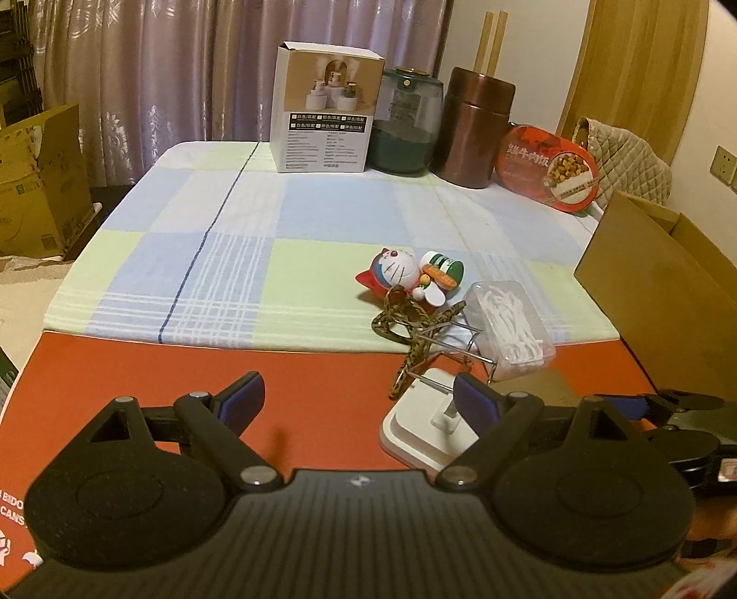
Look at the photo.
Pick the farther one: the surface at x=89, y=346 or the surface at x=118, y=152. the surface at x=118, y=152
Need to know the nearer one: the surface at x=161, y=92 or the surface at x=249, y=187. the surface at x=249, y=187
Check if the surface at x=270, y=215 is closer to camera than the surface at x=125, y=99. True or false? true
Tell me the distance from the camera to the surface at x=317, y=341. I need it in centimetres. 25.4 cm
